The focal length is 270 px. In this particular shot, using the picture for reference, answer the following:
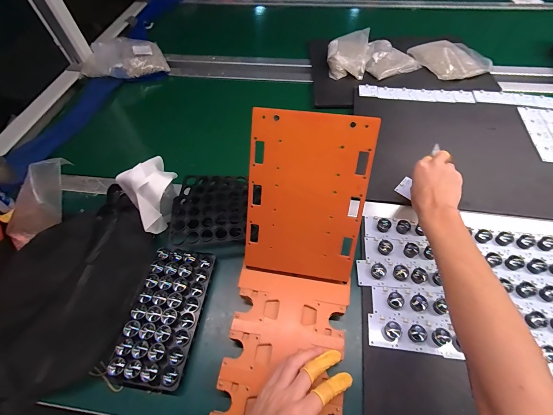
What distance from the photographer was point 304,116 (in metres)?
0.34

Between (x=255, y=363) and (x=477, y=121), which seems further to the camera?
(x=477, y=121)

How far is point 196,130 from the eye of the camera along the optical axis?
39.85 inches

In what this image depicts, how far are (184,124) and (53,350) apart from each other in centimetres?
78.0

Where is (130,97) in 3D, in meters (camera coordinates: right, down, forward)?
(-0.447, -0.338, 0.829)

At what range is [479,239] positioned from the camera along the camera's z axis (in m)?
0.47

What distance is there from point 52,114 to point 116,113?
0.511ft

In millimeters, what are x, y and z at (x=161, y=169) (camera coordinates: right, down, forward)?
(-198, -65, 466)

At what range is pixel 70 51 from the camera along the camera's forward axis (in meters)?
0.86

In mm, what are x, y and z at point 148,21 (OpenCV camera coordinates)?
(-472, -684, 994)

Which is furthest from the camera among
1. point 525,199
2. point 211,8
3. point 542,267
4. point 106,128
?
point 211,8

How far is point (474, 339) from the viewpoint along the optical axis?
0.28m

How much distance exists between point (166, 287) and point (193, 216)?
0.392 feet

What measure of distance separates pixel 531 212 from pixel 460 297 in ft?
1.19

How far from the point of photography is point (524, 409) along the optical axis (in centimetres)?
21.7

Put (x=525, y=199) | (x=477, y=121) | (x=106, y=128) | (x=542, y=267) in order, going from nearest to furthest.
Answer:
1. (x=542, y=267)
2. (x=525, y=199)
3. (x=477, y=121)
4. (x=106, y=128)

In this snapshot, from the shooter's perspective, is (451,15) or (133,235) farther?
(451,15)

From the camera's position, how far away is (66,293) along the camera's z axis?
1.374 ft

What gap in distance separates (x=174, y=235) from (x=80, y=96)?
654 mm

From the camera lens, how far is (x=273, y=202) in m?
0.38

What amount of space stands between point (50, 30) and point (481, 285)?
3.867 ft

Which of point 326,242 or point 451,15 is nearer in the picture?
point 326,242

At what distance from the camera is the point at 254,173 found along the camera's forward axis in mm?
375
